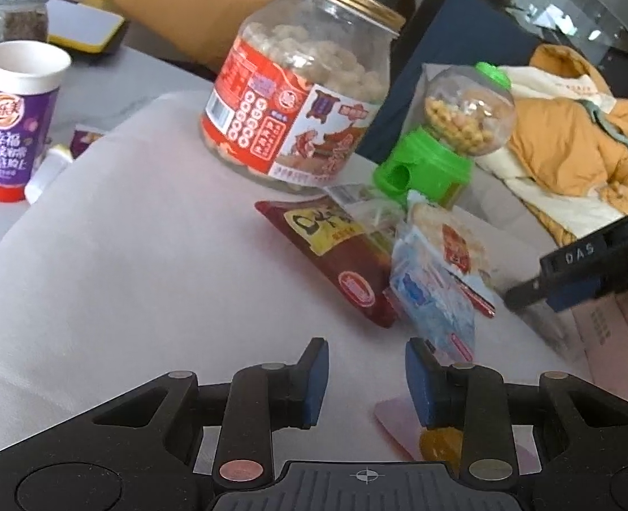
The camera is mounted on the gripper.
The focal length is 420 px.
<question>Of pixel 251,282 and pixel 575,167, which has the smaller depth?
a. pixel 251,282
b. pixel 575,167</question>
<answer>a</answer>
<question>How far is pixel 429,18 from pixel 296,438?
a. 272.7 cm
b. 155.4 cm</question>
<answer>b</answer>
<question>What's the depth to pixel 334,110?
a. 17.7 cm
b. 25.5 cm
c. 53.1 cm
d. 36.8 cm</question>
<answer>b</answer>
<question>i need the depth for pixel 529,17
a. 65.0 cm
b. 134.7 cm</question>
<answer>b</answer>
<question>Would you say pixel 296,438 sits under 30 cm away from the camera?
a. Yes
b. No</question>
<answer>a</answer>
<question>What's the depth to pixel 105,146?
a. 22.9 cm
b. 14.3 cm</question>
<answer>a</answer>
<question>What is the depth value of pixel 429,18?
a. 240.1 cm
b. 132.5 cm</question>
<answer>b</answer>
